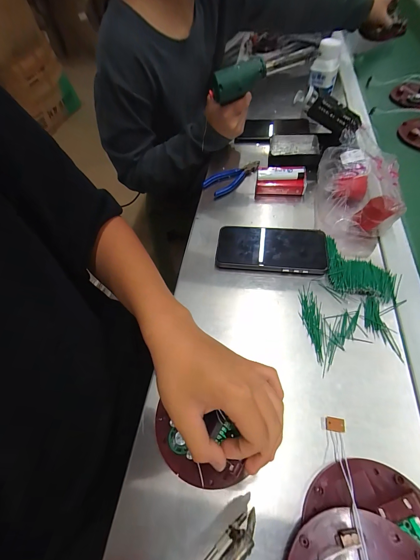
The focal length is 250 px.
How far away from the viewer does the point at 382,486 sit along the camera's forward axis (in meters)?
0.23

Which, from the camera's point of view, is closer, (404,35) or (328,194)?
(328,194)

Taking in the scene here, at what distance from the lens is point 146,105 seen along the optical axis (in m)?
0.53

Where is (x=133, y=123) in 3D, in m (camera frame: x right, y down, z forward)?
(-0.164, -0.333, 0.539)

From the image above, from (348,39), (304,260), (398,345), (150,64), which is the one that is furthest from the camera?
(348,39)

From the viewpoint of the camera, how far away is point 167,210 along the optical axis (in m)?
0.93

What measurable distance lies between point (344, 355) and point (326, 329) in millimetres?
36

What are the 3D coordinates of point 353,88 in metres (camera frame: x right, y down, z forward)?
(0.442, -0.590, 0.779)

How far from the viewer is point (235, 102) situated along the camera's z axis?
465mm

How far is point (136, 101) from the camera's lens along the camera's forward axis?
0.51 meters

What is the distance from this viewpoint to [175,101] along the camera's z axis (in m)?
0.56

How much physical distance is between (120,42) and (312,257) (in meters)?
0.54

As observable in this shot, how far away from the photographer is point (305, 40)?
74.6 centimetres

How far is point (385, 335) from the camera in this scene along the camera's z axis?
31.1 centimetres

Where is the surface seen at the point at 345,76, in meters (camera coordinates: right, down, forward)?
(0.435, -0.651, 0.809)

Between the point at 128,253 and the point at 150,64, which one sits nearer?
the point at 128,253

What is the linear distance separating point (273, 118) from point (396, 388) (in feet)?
1.97

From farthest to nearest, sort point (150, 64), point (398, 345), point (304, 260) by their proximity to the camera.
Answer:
point (150, 64)
point (304, 260)
point (398, 345)

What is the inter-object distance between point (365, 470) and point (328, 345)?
12.3cm

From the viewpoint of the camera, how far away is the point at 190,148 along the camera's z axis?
56.0 centimetres

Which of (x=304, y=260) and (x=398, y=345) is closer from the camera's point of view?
(x=398, y=345)

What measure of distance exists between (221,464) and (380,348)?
0.23m

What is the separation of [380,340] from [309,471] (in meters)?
0.17
